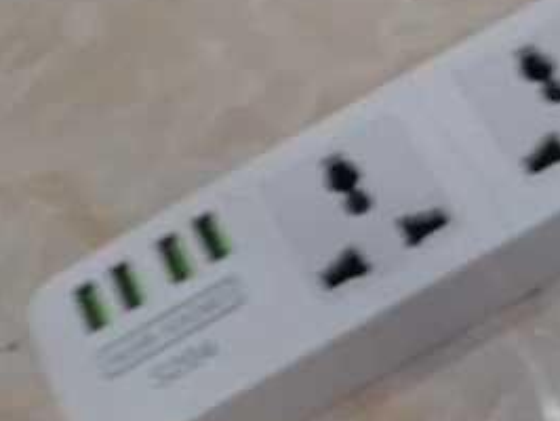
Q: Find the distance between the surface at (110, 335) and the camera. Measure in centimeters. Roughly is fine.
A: The range from the camera to the surface at (110, 335) is 23 cm.
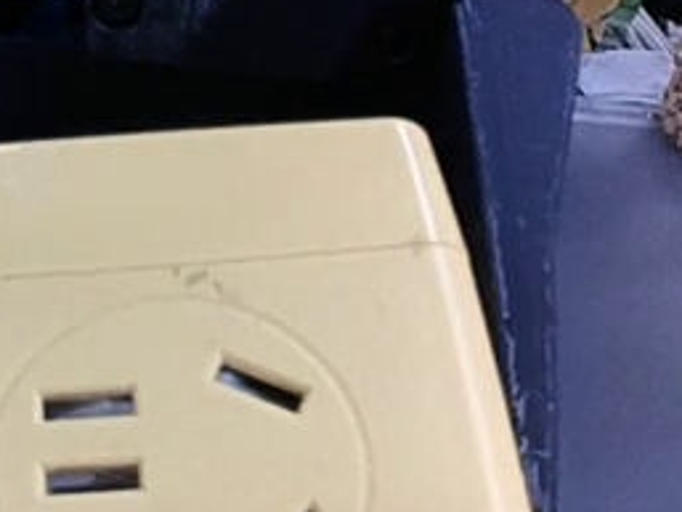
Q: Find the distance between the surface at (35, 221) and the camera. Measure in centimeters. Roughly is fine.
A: The range from the camera to the surface at (35, 221) is 8 cm.
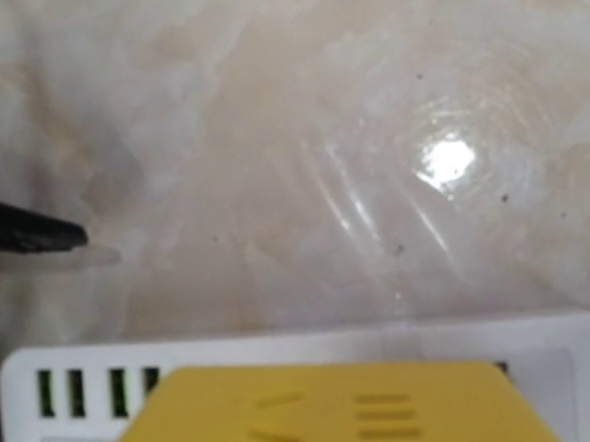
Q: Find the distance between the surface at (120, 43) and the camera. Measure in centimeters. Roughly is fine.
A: The range from the camera to the surface at (120, 43) is 20 cm.
